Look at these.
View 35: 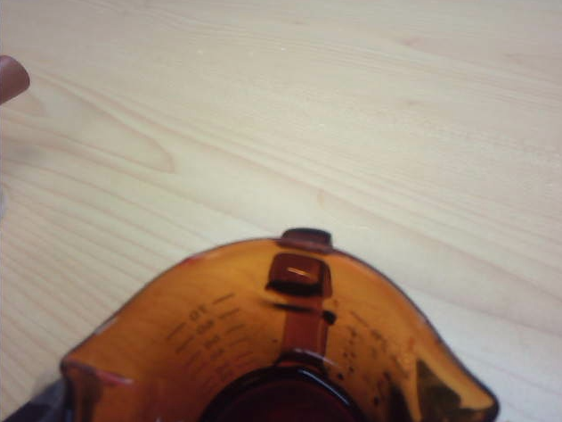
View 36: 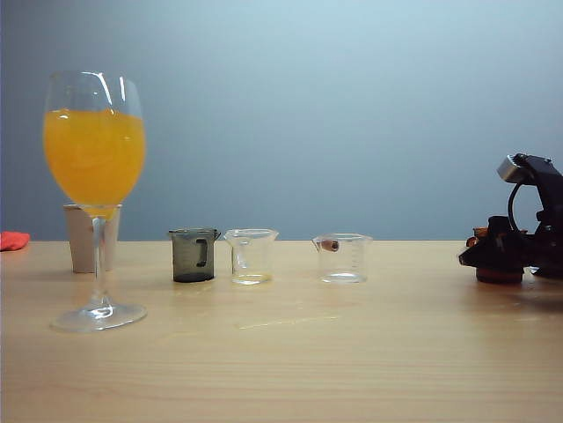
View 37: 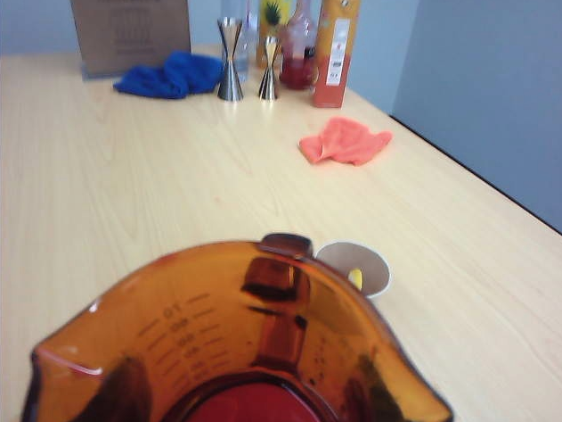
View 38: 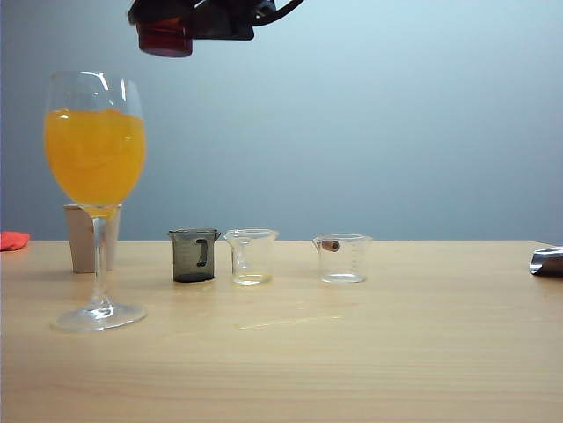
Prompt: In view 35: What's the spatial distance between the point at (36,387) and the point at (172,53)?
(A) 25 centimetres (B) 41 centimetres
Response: (A)

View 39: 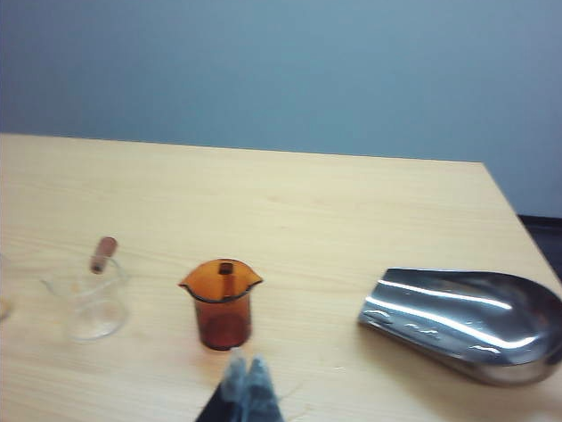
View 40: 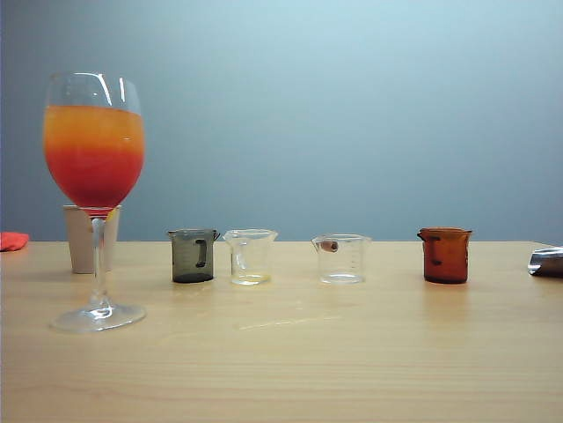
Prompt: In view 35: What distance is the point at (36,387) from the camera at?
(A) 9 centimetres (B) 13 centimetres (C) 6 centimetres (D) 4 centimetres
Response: (B)

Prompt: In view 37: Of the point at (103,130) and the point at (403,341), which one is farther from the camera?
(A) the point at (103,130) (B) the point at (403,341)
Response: (A)

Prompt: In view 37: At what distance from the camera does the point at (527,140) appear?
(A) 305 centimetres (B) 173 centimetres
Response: (B)

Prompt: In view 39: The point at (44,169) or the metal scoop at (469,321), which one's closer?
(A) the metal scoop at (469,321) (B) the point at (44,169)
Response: (A)

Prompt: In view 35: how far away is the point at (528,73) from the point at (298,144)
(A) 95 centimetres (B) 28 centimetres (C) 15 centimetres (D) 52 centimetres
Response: (C)

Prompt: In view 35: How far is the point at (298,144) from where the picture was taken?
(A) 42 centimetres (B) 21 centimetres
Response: (B)

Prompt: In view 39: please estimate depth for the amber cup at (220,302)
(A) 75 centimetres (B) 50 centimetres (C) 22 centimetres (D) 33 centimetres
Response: (D)

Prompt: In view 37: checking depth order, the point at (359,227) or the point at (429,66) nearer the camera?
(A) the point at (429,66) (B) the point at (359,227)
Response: (B)

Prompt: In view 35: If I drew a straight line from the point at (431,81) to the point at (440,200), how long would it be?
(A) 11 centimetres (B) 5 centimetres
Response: (A)

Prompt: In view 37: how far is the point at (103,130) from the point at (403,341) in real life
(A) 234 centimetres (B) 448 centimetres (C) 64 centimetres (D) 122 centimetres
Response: (C)

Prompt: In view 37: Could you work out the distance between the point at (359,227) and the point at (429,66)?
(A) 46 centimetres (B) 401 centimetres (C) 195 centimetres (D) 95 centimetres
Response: (C)

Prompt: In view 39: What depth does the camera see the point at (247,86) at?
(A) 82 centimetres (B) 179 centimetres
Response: (B)

